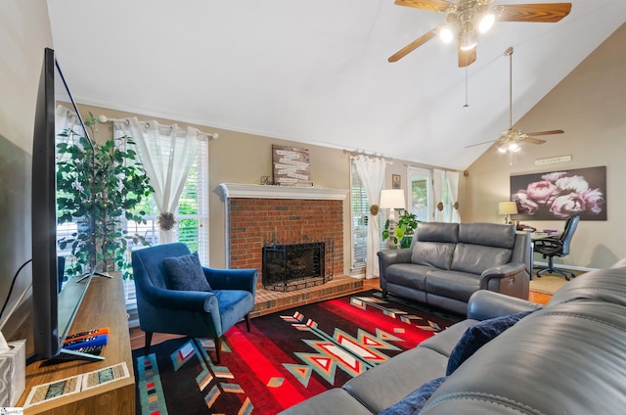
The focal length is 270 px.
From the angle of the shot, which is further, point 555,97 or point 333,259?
point 555,97

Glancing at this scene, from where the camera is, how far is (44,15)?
1.80 m

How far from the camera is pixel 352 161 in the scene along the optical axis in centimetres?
458

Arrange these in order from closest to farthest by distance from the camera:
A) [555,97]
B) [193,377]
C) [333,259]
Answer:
[193,377]
[333,259]
[555,97]

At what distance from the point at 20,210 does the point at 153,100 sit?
6.42 ft

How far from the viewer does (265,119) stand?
11.3ft

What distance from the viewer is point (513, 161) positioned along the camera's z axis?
19.4ft

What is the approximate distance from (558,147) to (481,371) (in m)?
6.83

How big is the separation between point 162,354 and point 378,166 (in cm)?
402

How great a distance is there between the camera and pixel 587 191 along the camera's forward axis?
16.1 ft

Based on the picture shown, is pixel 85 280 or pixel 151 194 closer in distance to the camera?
pixel 85 280

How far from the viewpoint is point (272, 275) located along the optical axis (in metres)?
3.55

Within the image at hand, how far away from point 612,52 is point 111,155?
763cm

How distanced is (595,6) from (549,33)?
0.60m

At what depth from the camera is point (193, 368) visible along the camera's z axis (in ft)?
6.53

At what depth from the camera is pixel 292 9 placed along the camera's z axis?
238 centimetres

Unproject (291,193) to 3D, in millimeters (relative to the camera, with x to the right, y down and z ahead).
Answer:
(-290, -195, 3676)

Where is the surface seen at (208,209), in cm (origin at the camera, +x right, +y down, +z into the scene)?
(-124, 3, 318)

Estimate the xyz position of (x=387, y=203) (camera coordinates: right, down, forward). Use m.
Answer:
(1.19, -0.07, 4.25)

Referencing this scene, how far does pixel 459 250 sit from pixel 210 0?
3.65 metres

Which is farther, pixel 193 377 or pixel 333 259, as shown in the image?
pixel 333 259

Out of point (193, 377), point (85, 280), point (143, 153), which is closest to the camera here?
point (85, 280)

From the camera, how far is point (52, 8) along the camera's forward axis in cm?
194
